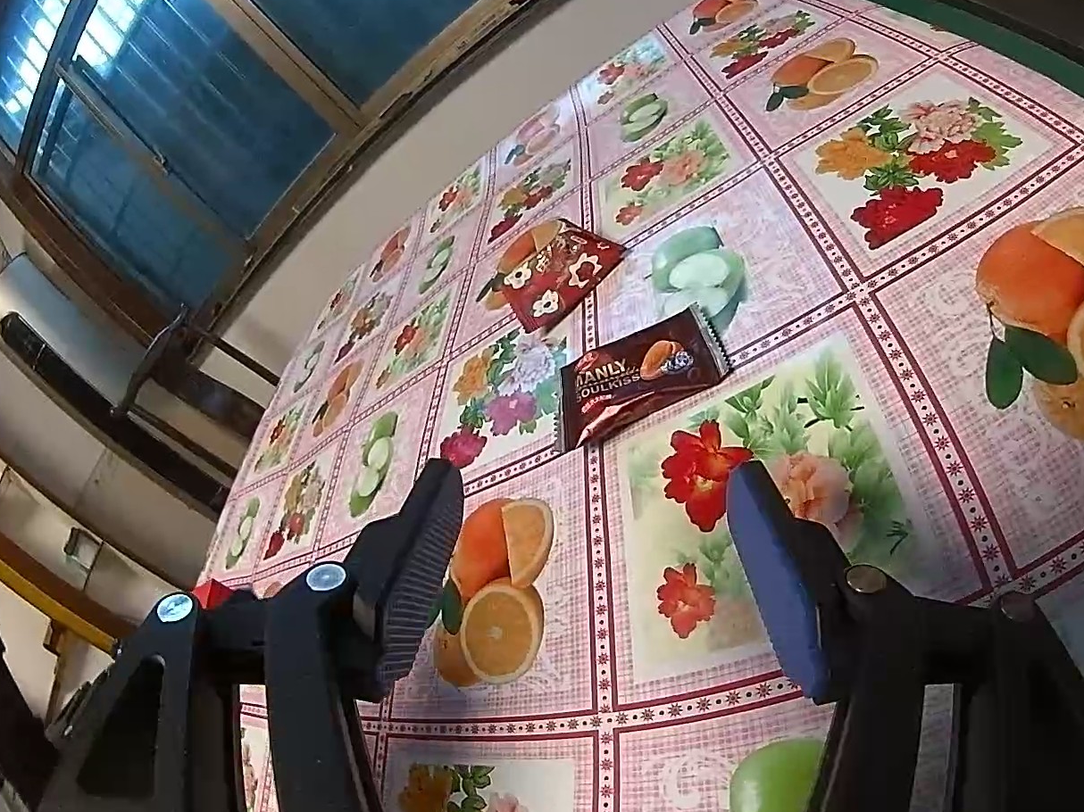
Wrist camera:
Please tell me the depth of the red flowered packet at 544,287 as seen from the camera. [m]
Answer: 0.320m
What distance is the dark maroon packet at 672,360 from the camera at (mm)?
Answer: 222mm
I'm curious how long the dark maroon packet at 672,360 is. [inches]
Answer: 2.8in
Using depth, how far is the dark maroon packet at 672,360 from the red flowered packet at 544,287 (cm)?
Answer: 12.1cm
